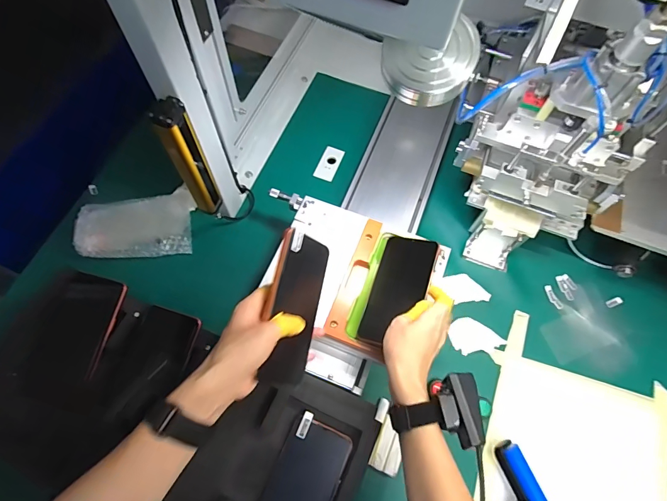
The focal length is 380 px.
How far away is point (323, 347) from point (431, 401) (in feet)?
0.60

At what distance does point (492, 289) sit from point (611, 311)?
20.3 cm

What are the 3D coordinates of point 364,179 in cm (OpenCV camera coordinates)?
(5.3, -12.0, 65.3)

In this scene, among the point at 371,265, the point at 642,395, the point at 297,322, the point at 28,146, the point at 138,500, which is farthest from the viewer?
the point at 28,146

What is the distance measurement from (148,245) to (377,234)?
0.39m

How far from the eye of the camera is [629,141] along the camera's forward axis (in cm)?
57.4

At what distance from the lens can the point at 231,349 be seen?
1.159 feet

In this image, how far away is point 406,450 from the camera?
379 millimetres

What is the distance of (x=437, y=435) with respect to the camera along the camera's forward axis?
373 millimetres

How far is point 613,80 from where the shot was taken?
1.313 ft

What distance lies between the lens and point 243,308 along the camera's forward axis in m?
0.39

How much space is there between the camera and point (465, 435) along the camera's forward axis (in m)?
0.37

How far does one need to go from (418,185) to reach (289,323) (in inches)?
14.67

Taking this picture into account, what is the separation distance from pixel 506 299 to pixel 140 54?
0.63m

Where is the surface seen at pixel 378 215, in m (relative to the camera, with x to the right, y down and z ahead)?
(0.072, -0.056, 0.614)

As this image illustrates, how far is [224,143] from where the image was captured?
0.61 meters

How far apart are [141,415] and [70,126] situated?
0.76 m

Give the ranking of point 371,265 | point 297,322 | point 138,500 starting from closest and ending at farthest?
point 138,500 → point 297,322 → point 371,265

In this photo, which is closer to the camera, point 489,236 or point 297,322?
point 297,322

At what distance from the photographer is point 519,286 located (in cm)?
66.7

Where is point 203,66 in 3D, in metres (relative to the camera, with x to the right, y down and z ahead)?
(-0.168, -0.237, 0.496)

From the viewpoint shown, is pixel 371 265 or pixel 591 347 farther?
pixel 591 347

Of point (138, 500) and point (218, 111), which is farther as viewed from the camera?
point (218, 111)
